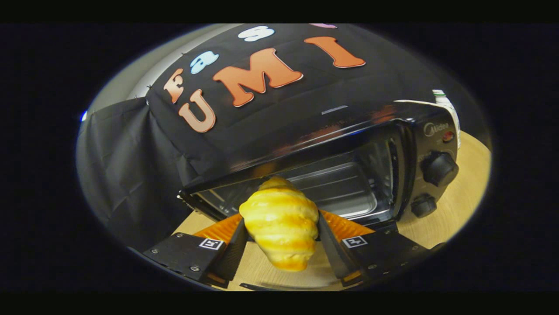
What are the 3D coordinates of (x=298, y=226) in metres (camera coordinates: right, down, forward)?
(0.011, 0.056, 0.100)

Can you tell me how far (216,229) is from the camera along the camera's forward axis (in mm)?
96

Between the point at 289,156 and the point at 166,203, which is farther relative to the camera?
the point at 166,203

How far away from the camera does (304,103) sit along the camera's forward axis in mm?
584

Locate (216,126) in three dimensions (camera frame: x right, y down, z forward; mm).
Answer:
(-376, -240, 722)

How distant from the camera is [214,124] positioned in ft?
2.359

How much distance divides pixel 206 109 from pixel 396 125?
0.851 meters

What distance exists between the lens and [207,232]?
0.290ft

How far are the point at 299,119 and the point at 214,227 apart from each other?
24.55 inches

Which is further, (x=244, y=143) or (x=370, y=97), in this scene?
(x=244, y=143)

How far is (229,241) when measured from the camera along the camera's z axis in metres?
0.081

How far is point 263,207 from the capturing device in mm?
113

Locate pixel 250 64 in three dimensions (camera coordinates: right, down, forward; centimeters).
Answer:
(-15.2, -52.9, 50.5)

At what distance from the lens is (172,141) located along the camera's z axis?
80.4 cm

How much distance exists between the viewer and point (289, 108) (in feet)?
2.000

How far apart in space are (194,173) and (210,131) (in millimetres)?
395

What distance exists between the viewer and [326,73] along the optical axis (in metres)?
0.483

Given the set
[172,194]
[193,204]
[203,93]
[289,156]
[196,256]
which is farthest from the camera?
[172,194]

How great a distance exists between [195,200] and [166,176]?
0.858 meters

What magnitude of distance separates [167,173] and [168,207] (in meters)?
0.278

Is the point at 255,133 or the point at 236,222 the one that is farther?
the point at 255,133

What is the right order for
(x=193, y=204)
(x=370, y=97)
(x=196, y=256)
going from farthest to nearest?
(x=370, y=97), (x=193, y=204), (x=196, y=256)

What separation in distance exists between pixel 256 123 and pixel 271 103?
0.139 meters
